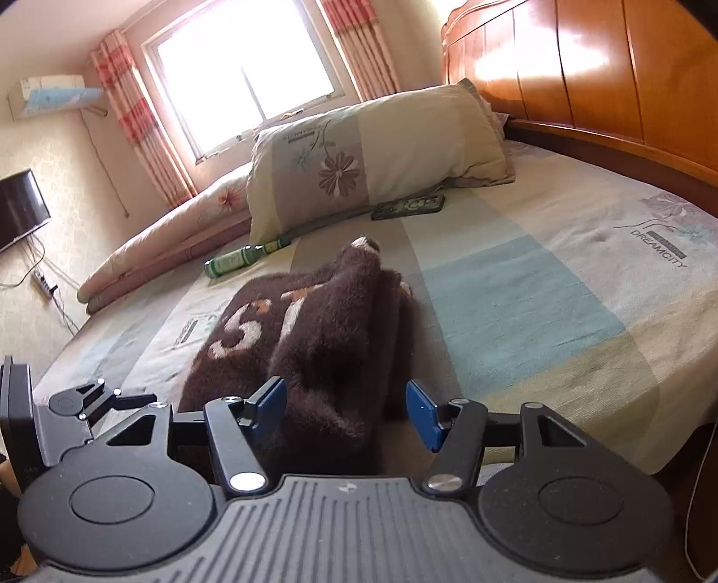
Q: Tell me which of the spot at pixel (573, 165) and the spot at pixel (466, 292) is more distant from the lens.
A: the spot at pixel (573, 165)
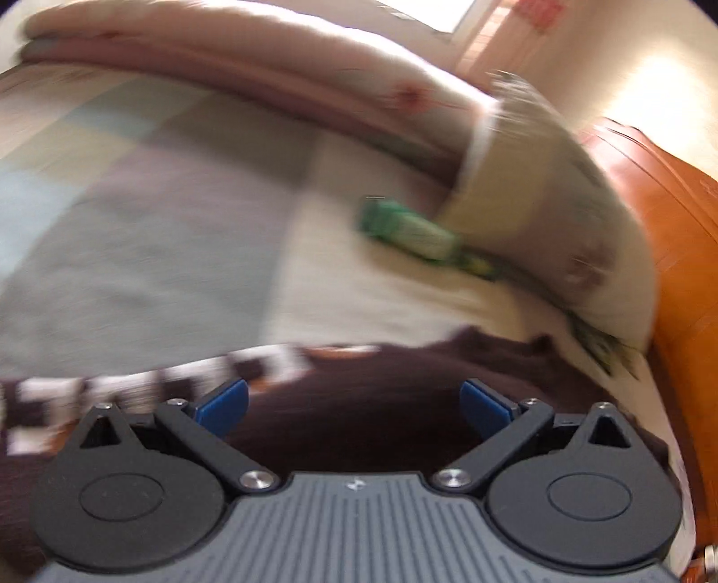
Q: Tell me which of the spot at pixel (327, 575) and the spot at pixel (555, 228) is more distant from the lens.
A: the spot at pixel (555, 228)
